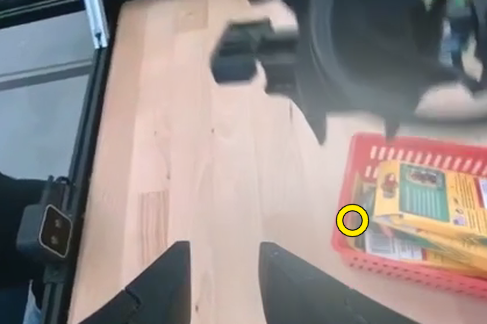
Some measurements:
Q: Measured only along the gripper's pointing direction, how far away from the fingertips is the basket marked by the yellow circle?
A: approx. 0.210 meters
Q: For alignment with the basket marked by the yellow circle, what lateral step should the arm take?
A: right: 0.131 meters
